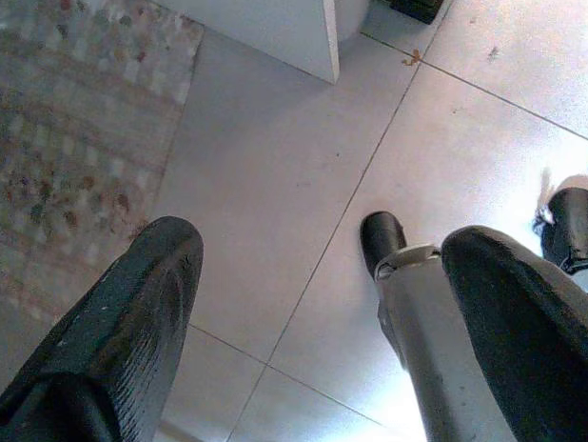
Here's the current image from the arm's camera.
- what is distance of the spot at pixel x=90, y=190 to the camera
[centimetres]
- approx. 72.1 cm
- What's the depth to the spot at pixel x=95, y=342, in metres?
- approx. 0.058 m
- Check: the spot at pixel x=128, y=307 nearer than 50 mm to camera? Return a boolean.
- false
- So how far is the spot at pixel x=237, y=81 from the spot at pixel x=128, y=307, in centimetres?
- approx. 63.2 cm
